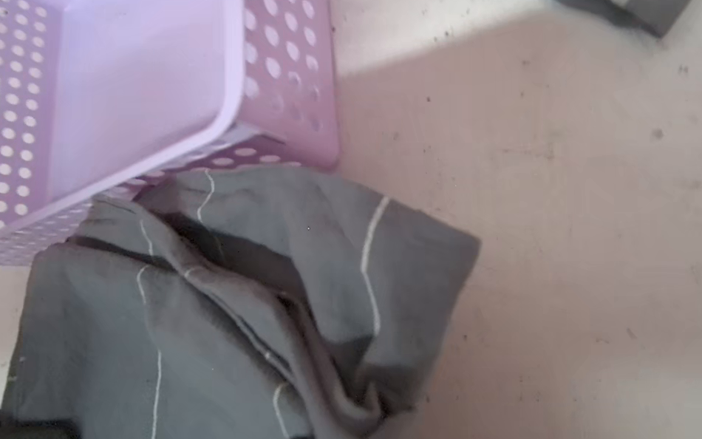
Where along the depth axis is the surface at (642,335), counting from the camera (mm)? about 169mm
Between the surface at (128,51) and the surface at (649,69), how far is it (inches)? about 14.5in
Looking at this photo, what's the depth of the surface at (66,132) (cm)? about 43.7cm
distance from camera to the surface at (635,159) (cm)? about 17.6cm
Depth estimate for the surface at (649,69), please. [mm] about 176mm
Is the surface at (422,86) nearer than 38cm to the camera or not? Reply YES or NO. YES
